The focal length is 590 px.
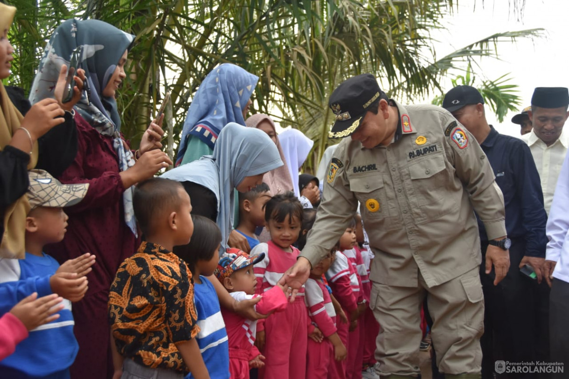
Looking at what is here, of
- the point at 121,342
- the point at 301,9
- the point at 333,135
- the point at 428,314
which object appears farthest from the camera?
the point at 301,9

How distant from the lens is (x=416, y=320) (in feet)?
11.2

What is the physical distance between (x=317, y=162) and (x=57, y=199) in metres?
7.68

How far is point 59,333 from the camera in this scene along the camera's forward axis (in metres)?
2.15

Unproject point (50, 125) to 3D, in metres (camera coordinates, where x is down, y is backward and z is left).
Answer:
(-0.23, -2.13, 0.84)

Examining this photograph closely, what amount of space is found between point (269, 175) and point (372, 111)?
1.36m

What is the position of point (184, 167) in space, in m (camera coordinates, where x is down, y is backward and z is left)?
(-0.12, -3.10, 0.52)

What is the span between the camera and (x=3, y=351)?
180cm

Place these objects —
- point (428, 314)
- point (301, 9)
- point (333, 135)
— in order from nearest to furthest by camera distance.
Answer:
point (333, 135)
point (428, 314)
point (301, 9)

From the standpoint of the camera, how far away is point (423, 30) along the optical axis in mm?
8664

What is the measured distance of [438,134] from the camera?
11.0 feet

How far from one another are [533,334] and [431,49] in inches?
186

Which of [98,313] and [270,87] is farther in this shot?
[270,87]

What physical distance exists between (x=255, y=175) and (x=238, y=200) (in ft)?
1.75

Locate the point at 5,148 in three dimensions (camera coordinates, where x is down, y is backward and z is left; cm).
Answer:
(-14, -201, 95)

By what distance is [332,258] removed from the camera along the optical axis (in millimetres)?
3963

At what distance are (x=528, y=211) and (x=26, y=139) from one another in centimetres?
322

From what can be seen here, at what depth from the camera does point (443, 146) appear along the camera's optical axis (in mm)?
3322

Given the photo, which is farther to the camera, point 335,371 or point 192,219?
point 335,371

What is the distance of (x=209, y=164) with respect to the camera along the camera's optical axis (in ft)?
10.5

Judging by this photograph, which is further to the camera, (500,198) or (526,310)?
(526,310)

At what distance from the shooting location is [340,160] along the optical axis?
3584mm

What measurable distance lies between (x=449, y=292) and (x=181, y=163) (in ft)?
5.73
